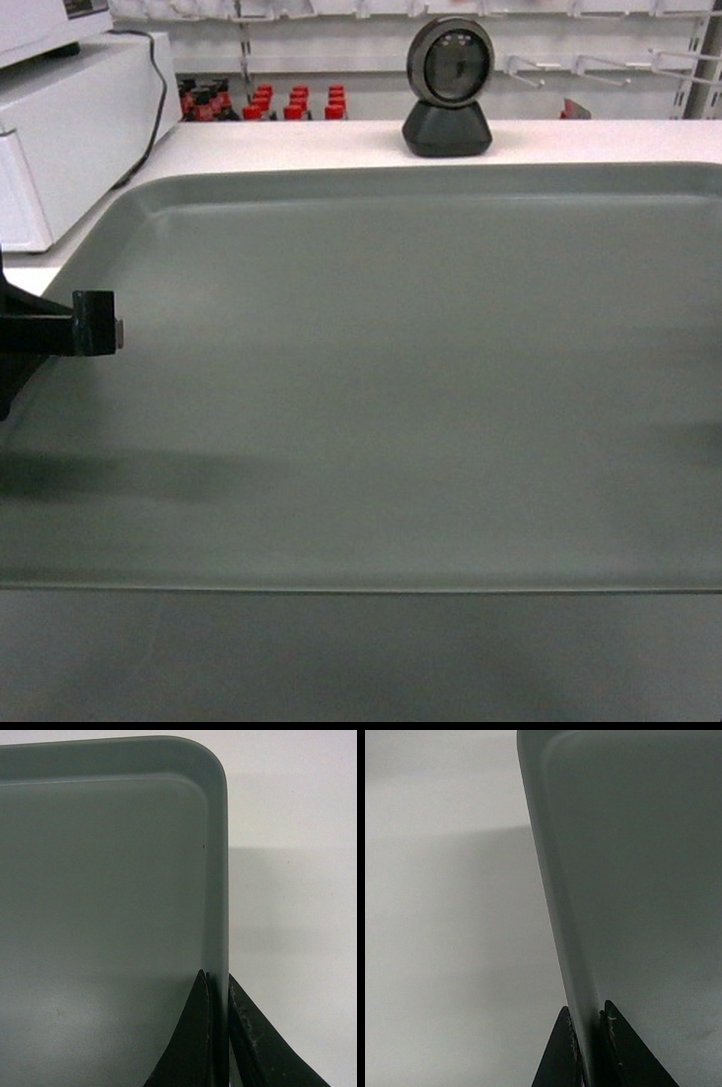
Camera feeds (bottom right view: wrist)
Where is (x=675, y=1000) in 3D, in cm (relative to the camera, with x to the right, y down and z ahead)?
(3.4, 2.4, 10.2)

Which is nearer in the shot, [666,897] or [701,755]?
[666,897]

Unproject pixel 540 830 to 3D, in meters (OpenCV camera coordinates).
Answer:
(-0.001, -0.024, 0.125)

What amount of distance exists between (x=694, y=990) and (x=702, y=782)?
8.3cm

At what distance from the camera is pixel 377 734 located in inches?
10.10

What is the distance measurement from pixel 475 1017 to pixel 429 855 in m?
0.09

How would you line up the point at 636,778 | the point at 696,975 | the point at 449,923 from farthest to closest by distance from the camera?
the point at 449,923
the point at 636,778
the point at 696,975

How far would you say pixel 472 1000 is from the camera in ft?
0.54

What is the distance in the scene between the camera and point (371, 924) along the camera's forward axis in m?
0.18

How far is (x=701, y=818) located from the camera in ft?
0.45

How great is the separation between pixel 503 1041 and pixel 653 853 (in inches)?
3.59

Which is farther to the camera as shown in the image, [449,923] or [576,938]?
[449,923]

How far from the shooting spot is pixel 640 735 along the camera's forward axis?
0.16 m

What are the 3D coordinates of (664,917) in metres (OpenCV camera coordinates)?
(0.035, 0.003, 0.116)

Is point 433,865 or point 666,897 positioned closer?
point 666,897

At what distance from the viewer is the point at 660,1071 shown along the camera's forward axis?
7.2 cm

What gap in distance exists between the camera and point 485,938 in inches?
7.14

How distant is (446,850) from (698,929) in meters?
0.14

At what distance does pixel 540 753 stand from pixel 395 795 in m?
0.12

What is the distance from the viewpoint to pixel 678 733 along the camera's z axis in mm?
161

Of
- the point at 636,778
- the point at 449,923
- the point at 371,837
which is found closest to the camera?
the point at 636,778

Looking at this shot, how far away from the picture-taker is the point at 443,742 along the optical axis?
25.4 cm
